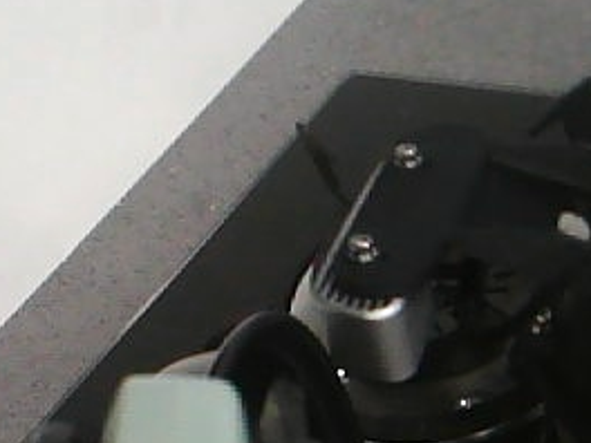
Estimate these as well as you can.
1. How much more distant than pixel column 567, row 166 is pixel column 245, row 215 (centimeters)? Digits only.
38.2
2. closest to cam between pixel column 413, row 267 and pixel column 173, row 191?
pixel column 413, row 267
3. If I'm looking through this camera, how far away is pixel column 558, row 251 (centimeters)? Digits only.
25.3
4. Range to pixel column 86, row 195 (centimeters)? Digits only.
70.5
